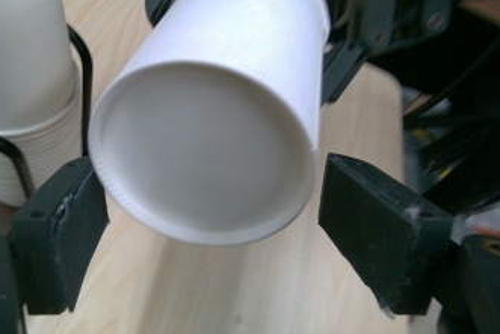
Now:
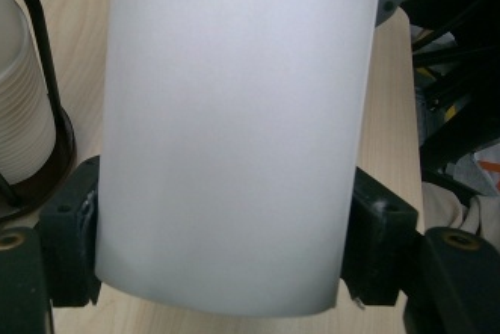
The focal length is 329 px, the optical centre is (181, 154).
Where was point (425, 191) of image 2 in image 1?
hidden
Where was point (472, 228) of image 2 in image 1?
hidden
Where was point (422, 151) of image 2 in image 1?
hidden
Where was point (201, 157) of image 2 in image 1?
[217, 199]
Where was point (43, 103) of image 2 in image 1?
[77, 138]
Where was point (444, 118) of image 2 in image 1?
[440, 180]
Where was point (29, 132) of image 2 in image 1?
[63, 162]
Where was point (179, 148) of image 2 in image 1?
[201, 191]
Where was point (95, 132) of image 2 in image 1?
hidden
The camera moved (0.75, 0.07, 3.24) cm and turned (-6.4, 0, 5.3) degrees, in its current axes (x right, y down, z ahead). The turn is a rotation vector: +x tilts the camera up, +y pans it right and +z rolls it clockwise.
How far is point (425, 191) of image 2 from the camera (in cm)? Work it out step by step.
Same point in image 1: hidden, so can't triangulate
Depth by eye ≈ 40.6 cm
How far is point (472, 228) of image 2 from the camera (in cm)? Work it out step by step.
Same point in image 1: hidden, so can't triangulate
Depth by eye ≈ 37.7 cm
